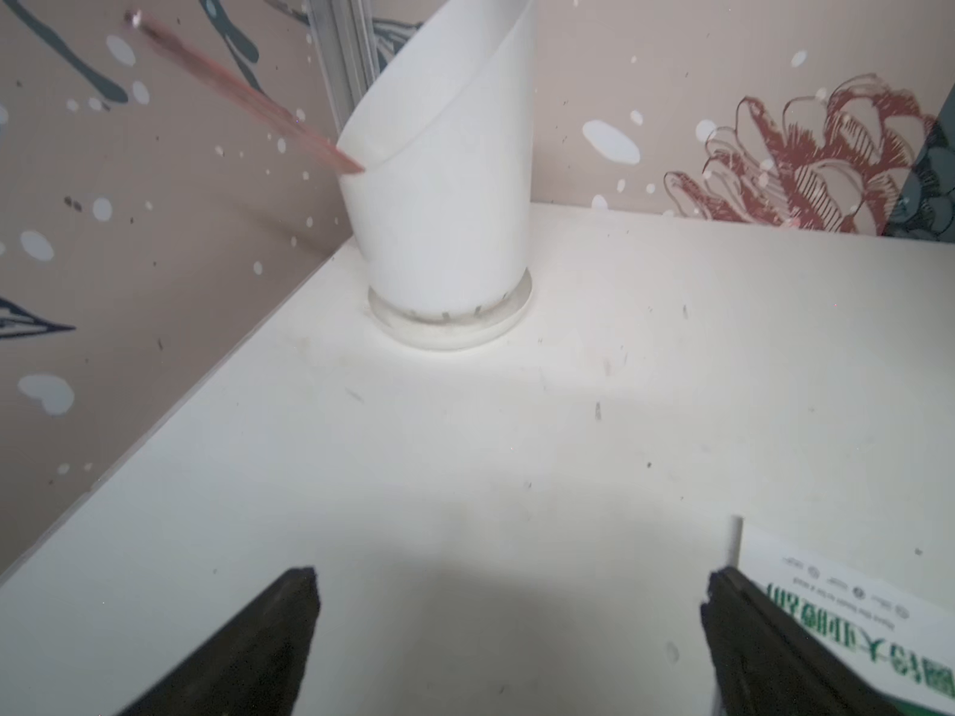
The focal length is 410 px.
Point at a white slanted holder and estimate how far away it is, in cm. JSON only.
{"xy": [441, 207], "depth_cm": 20.3}
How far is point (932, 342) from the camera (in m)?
0.275
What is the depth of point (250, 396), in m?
0.247
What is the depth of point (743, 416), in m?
0.232
